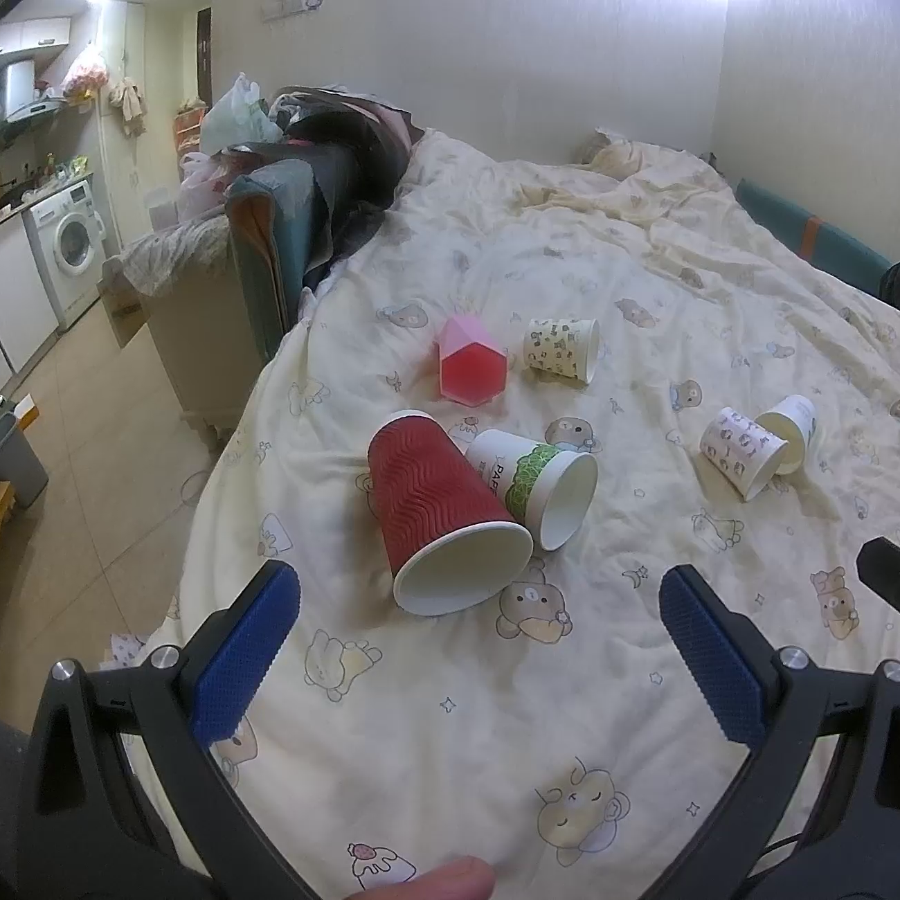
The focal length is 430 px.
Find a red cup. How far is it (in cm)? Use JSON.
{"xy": [454, 545], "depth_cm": 21.8}
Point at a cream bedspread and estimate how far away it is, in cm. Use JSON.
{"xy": [397, 742], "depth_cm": 17.8}
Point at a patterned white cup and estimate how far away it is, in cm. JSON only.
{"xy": [746, 451], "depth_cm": 32.3}
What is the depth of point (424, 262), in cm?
54.5
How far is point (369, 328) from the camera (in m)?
0.42
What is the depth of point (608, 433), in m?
0.39
